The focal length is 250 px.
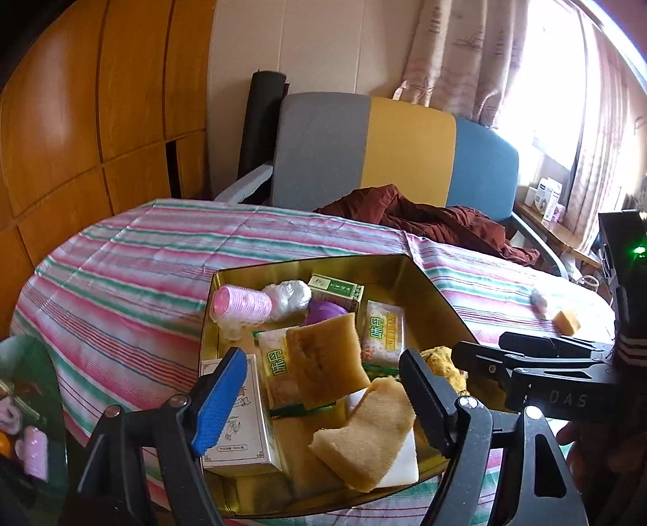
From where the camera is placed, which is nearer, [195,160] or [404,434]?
[404,434]

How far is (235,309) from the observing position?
246 mm

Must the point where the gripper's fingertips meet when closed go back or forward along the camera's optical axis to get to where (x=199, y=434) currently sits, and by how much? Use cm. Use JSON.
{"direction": "back", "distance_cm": 6.8}

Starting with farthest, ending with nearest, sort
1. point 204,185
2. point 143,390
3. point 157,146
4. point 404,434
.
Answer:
1. point 204,185
2. point 157,146
3. point 143,390
4. point 404,434

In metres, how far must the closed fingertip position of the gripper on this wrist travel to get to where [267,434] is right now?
0.090

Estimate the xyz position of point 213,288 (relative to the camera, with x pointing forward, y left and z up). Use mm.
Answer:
(280, 131, -6)

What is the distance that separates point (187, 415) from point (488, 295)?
0.477 meters

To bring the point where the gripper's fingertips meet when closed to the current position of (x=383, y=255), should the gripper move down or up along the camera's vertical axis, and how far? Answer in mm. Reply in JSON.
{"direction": "up", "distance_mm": 74}

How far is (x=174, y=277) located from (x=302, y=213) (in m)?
0.320

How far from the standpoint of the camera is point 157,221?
1.669ft

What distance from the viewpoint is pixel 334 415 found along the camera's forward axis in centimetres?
21.8

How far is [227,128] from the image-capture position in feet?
3.683

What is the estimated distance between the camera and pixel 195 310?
312 mm

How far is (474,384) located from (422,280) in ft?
0.513

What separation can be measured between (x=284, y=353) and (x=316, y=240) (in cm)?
27.2

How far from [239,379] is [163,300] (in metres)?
0.291

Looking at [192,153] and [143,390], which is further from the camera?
[192,153]

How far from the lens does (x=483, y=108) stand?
77.1cm

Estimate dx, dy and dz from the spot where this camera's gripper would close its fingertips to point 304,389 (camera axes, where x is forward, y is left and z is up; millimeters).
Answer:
(58, 14, -52)

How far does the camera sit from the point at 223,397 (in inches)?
3.47

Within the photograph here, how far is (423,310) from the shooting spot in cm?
32.4

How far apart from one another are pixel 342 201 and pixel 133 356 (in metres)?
0.602

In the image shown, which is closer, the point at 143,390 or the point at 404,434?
the point at 404,434

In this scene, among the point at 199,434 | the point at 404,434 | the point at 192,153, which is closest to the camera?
the point at 199,434

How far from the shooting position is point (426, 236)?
59.0 centimetres

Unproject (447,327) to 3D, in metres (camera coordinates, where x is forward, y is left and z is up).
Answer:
(0.278, -0.156, -0.054)

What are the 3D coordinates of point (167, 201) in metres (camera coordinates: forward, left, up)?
(0.604, 0.458, 0.242)
